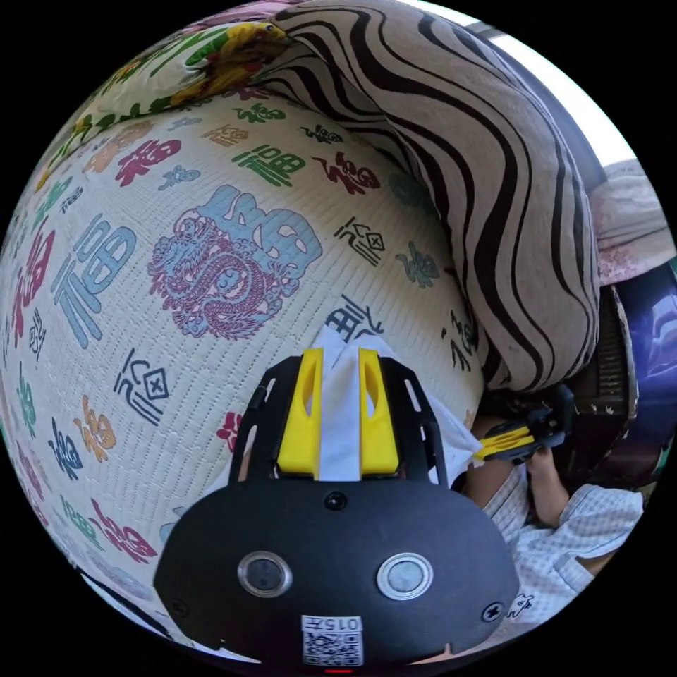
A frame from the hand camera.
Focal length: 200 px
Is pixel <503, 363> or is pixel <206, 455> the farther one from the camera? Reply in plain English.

Between pixel <503, 363> and pixel <206, 455>, the more distant from the lens is pixel <503, 363>.

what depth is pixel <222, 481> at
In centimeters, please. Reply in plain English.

Pixel <222, 481> sits 14.6 centimetres from the camera.

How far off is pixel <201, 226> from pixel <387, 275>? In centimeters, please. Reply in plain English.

The direct distance between pixel <387, 275> and pixel <201, 226> works out to 25.2 centimetres.

